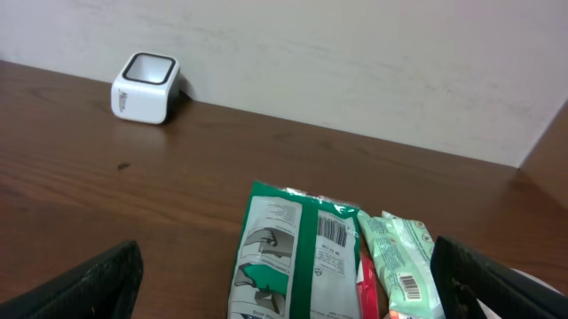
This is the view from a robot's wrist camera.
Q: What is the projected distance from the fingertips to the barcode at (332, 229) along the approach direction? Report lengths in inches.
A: 7.6 in more.
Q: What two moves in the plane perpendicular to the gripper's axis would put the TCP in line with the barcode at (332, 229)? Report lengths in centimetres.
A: In the gripper frame, pointing the fingers straight at the barcode at (332, 229) calls for a shift of 5.7 cm right and 13.9 cm down.
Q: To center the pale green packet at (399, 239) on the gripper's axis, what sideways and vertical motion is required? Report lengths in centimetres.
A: It's 13.4 cm right and 14.9 cm down in the gripper's frame.
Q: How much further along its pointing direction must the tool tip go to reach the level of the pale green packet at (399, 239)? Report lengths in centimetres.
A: Around 18.8 cm to go.
